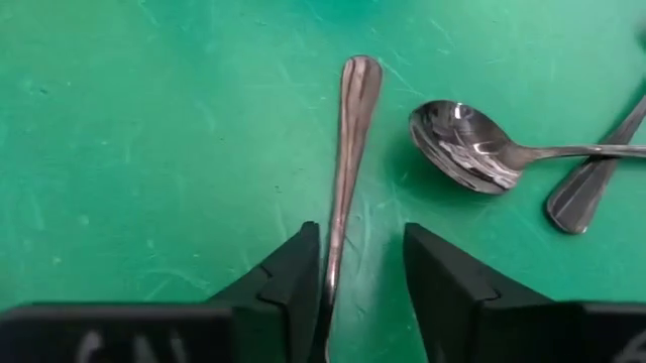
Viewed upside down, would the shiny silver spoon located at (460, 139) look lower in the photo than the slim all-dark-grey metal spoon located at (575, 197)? yes
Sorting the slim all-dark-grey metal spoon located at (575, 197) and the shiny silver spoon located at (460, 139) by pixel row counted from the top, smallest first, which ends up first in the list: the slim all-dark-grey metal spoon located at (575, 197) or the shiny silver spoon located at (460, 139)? the shiny silver spoon
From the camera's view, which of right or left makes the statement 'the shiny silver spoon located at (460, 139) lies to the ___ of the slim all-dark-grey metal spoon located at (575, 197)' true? left
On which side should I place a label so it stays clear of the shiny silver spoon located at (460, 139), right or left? left
